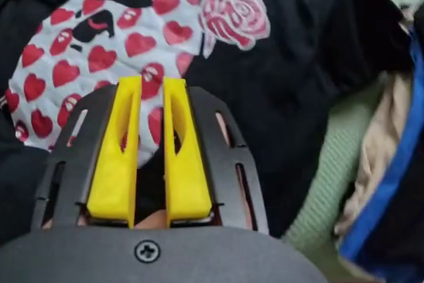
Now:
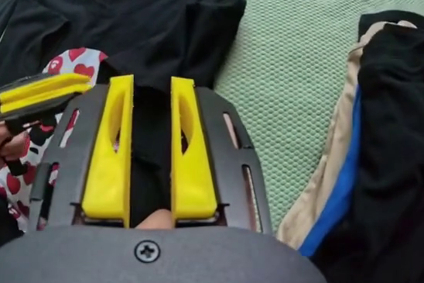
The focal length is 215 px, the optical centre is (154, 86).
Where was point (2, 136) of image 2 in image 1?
moved
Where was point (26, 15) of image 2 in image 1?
out of view
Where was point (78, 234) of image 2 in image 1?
on the gripper
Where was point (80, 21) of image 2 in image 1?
out of view
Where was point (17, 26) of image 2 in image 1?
out of view
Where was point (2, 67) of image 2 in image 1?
out of view
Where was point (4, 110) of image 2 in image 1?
moved
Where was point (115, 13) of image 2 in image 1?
out of view
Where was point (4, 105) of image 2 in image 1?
moved
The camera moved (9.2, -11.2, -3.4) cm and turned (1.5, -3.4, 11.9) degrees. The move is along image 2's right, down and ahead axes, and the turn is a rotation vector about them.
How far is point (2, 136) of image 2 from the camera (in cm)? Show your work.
In image 1: it moved, so can't triangulate
Estimated depth ≈ 16.8 cm
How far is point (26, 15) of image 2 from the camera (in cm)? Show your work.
In image 1: out of view, so can't triangulate
Estimated depth ≈ 37.2 cm
